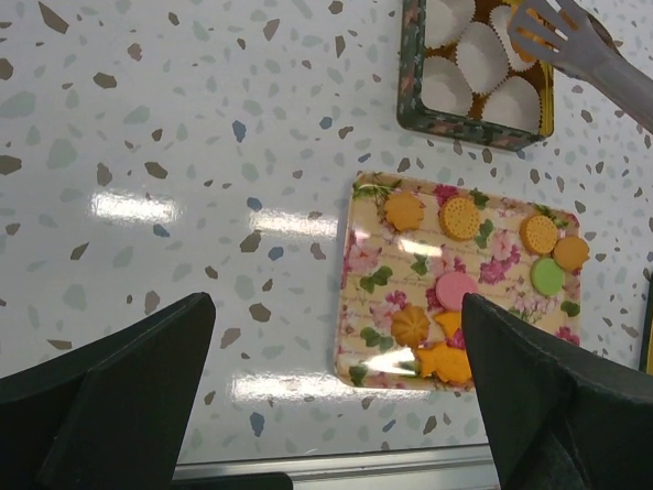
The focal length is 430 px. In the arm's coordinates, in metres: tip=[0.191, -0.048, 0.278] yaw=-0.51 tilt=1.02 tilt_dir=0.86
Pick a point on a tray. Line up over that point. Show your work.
Tray: at (392, 269)
Going straight down, the gripper lands at: (259, 296)
Gap right in the picture ~ 0.134 m
Gap up in the picture ~ 0.027 m
Picture right, in the arm's axes = (cos(yaw), sin(yaw)) = (cos(-0.51), sin(-0.51)) = (0.873, -0.488)
Picture up, in the arm's axes = (-sin(yaw), cos(yaw)) = (0.488, 0.873)
Move = gap right * picture right + gap up * picture up = 0.134 * (0.873, -0.488) + 0.027 * (0.488, 0.873) = (0.130, -0.042) m
New position = tip + move = (0.191, -0.048) + (0.130, -0.042) = (0.321, -0.090) m
Distance to move = sqrt(0.130**2 + (-0.042)**2) = 0.137 m
Already lined up (within 0.02 m)? 0.137 >= 0.02, so no
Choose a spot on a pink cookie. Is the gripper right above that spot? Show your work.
Pink cookie: at (454, 285)
Going straight down, the gripper lands at: (259, 296)
Gap right in the picture ~ 0.199 m
Gap up in the picture ~ 0.011 m
Picture right, in the arm's axes = (cos(yaw), sin(yaw)) = (cos(-0.51), sin(-0.51)) = (0.873, -0.488)
Picture up, in the arm's axes = (-sin(yaw), cos(yaw)) = (0.488, 0.873)
Move = gap right * picture right + gap up * picture up = 0.199 * (0.873, -0.488) + 0.011 * (0.488, 0.873) = (0.179, -0.088) m
New position = tip + move = (0.191, -0.048) + (0.179, -0.088) = (0.370, -0.136) m
Distance to move = sqrt(0.179**2 + (-0.088)**2) = 0.199 m
Lined up (within 0.02 m)? 0.199 >= 0.02, so no
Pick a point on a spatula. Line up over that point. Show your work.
Spatula: at (570, 44)
Going straight down, the gripper lands at: (259, 296)
Gap right in the picture ~ 0.176 m
Gap up in the picture ~ 0.165 m
Picture right, in the arm's axes = (cos(yaw), sin(yaw)) = (cos(-0.51), sin(-0.51)) = (0.873, -0.488)
Picture up, in the arm's axes = (-sin(yaw), cos(yaw)) = (0.488, 0.873)
Move = gap right * picture right + gap up * picture up = 0.176 * (0.873, -0.488) + 0.165 * (0.488, 0.873) = (0.234, 0.058) m
New position = tip + move = (0.191, -0.048) + (0.234, 0.058) = (0.425, 0.010) m
Distance to move = sqrt(0.234**2 + 0.058**2) = 0.241 m
Already lined up (within 0.02 m)? 0.241 >= 0.02, so no
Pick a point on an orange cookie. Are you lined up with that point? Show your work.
Orange cookie: at (458, 211)
Going straight down, the gripper lands at: (259, 296)
Gap right in the picture ~ 0.208 m
Gap up in the picture ~ 0.090 m
Picture right, in the arm's axes = (cos(yaw), sin(yaw)) = (cos(-0.51), sin(-0.51)) = (0.873, -0.488)
Picture up, in the arm's axes = (-sin(yaw), cos(yaw)) = (0.488, 0.873)
Move = gap right * picture right + gap up * picture up = 0.208 * (0.873, -0.488) + 0.090 * (0.488, 0.873) = (0.226, -0.023) m
New position = tip + move = (0.191, -0.048) + (0.226, -0.023) = (0.417, -0.071) m
Distance to move = sqrt(0.226**2 + (-0.023)**2) = 0.227 m
Lined up (within 0.02 m)? 0.227 >= 0.02, so no
